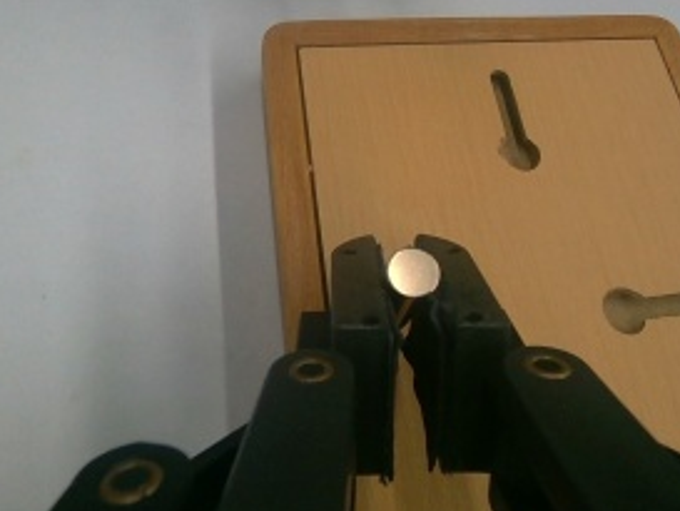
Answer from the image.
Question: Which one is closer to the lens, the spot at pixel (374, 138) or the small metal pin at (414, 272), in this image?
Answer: small metal pin at (414, 272)

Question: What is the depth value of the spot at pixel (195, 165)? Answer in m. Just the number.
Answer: 0.138

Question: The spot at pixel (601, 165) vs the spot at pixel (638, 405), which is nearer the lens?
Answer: spot at pixel (638, 405)

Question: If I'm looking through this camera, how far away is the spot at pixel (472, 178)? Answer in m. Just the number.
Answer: 0.116

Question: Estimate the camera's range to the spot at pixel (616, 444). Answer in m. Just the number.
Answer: 0.054

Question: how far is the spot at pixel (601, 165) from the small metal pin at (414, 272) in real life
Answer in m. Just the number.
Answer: 0.065

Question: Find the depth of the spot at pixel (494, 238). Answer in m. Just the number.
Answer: 0.109

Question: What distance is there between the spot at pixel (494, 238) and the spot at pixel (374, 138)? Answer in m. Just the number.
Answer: 0.034

